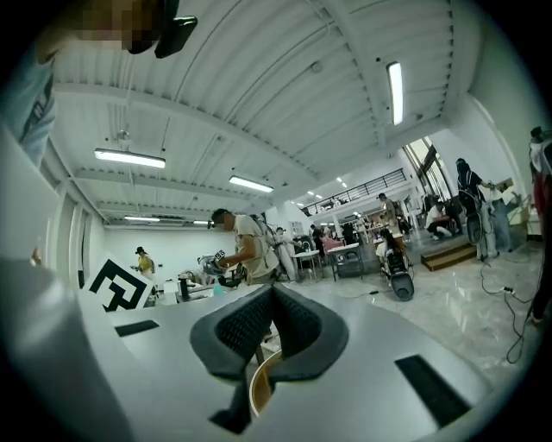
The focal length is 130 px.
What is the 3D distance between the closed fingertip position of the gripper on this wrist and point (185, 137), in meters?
2.365

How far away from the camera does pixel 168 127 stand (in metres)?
1.292

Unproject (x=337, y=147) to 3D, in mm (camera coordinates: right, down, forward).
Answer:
(1354, -1531, 2412)

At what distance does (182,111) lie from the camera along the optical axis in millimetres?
1076

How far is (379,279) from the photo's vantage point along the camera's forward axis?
1.971m

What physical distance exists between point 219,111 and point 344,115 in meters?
1.910

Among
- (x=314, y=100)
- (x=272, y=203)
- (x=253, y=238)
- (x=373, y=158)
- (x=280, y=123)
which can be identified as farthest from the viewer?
(x=272, y=203)

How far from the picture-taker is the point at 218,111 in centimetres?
134.9

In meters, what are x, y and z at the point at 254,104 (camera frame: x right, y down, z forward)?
(-0.251, -1.487, 1.368)

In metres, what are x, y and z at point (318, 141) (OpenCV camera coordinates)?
(0.855, -1.494, 2.212)

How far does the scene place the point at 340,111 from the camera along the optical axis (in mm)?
1575

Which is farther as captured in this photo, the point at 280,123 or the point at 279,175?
the point at 279,175

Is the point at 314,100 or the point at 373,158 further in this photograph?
the point at 373,158

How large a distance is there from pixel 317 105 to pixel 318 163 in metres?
1.567

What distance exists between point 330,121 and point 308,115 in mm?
438

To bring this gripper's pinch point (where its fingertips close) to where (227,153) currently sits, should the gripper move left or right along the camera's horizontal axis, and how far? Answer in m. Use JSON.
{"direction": "left", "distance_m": 0.841}

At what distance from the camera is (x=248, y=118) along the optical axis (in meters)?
1.563

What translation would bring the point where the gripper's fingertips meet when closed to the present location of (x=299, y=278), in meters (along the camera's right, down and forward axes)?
(0.740, 1.652, 3.400)

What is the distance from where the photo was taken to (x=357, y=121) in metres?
1.744

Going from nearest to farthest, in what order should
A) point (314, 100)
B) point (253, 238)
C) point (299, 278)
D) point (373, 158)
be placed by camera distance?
point (253, 238), point (314, 100), point (373, 158), point (299, 278)

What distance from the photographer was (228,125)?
1.551m

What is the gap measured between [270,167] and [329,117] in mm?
1556

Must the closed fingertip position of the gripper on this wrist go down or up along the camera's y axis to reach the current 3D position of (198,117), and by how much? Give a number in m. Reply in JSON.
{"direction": "up", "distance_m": 1.301}

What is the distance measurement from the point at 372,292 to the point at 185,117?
357.7 centimetres

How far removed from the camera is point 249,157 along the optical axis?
2376 millimetres

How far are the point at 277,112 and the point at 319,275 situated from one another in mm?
3688

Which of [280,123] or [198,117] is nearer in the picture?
[198,117]
